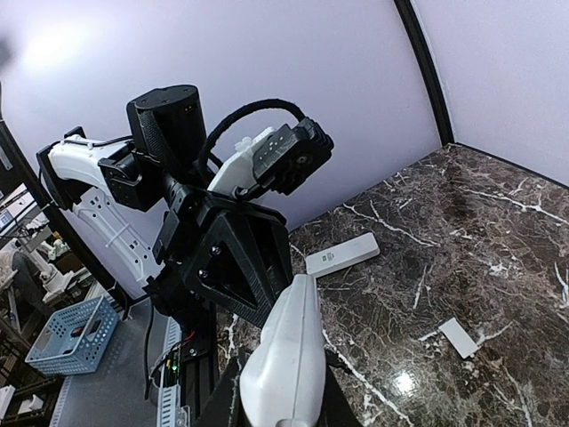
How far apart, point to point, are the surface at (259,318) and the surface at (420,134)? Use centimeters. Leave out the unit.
74.1
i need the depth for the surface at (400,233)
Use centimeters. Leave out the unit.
53.6
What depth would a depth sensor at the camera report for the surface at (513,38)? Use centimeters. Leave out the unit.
37.1
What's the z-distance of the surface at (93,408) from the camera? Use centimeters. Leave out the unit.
47.0
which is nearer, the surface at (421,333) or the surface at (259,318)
surface at (259,318)
